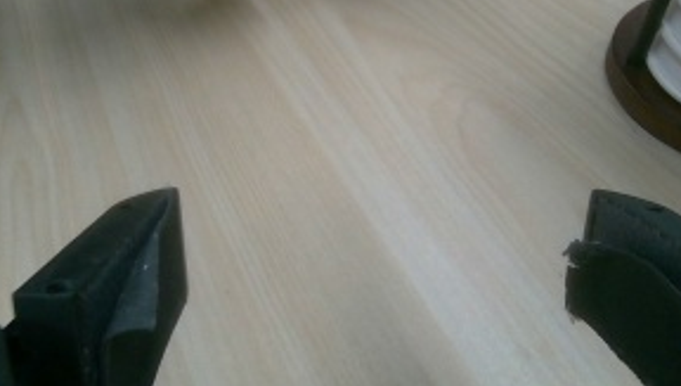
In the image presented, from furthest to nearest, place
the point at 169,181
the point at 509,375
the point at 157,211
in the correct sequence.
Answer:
the point at 169,181 → the point at 509,375 → the point at 157,211

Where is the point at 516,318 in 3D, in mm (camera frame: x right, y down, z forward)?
(58, 41, 171)

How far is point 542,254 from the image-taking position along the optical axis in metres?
0.18

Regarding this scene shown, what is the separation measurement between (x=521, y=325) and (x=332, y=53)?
0.16 meters

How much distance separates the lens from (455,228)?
0.19 metres

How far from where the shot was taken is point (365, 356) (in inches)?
6.63

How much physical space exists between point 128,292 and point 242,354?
10.7 cm

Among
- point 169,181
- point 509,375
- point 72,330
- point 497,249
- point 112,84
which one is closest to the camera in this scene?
point 72,330

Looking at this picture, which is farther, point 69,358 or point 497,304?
point 497,304

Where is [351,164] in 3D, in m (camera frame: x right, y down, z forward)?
(0.004, -0.012, 0.215)

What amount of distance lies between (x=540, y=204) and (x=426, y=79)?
0.265 ft

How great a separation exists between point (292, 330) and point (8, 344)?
120 mm

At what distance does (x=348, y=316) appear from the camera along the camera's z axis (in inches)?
6.97

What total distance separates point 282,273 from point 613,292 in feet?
0.40

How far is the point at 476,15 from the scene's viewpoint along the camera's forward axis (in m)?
0.26

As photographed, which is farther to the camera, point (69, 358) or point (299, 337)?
point (299, 337)

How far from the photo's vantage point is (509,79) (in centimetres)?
23.5

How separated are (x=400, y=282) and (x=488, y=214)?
0.143 feet

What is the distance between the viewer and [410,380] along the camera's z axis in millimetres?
163

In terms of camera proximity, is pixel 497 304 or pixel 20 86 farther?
pixel 20 86

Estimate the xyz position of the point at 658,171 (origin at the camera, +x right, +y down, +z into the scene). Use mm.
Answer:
(123, -8, 199)

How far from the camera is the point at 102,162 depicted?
0.23 m

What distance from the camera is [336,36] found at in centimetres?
26.4
